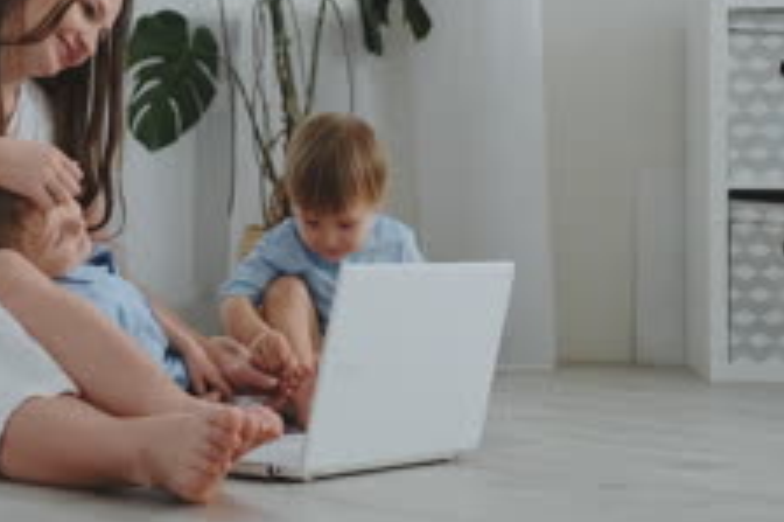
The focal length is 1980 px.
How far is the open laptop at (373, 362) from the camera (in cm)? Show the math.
Edge pixels: (236, 470), (515, 266)
Actual size ≈ 34.3 cm
Apparent size = √((515 - 236)² + (470 - 266)²) = 346 px
Depth = focal length × actual size / apparent size = 1980 × 34.3 / 346 = 196.3 cm
